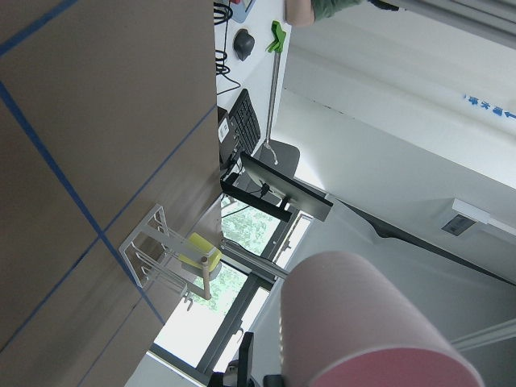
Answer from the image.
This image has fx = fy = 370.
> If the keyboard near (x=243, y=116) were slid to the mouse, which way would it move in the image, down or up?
up
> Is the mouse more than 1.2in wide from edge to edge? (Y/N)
Y
